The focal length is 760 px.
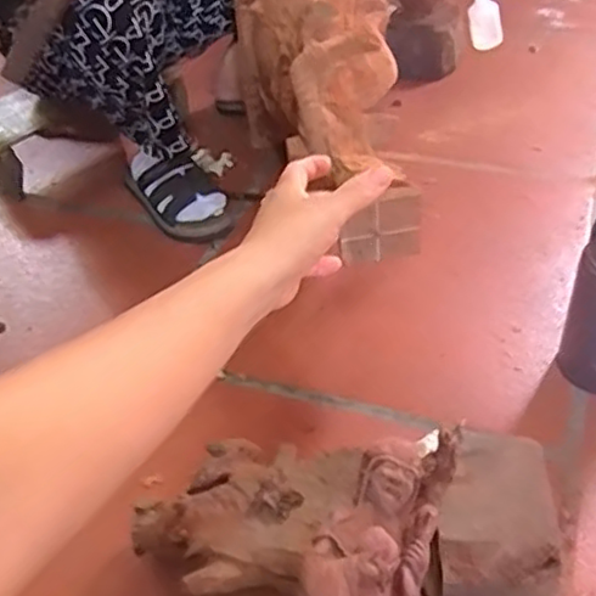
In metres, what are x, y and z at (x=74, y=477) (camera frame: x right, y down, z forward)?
(-0.095, 0.076, 0.329)

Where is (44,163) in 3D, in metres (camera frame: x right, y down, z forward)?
(-0.434, -0.230, 1.307)

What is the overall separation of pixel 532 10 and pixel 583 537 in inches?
45.03

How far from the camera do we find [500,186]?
115.7 cm

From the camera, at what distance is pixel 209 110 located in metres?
1.395

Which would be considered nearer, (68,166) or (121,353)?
(121,353)

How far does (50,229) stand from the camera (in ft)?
3.897

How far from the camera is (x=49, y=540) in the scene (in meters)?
0.322

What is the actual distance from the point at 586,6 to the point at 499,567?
129.2cm

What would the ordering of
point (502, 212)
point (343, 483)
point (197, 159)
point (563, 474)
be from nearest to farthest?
point (343, 483) < point (563, 474) < point (502, 212) < point (197, 159)

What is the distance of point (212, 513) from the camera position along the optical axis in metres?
0.706

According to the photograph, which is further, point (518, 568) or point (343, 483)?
point (343, 483)

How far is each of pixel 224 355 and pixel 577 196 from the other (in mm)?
866

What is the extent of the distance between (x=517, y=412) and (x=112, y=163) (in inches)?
29.94

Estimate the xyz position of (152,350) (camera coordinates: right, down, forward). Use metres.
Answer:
(-0.072, 0.026, 0.381)

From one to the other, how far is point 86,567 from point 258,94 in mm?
733

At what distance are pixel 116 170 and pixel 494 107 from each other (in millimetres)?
655

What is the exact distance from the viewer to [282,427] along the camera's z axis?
33.94 inches

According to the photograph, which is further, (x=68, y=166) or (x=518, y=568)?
(x=68, y=166)

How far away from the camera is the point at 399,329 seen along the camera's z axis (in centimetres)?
95.6

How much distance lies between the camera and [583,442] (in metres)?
0.823

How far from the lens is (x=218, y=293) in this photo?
0.425 meters

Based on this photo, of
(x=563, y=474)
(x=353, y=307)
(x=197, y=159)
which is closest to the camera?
(x=563, y=474)
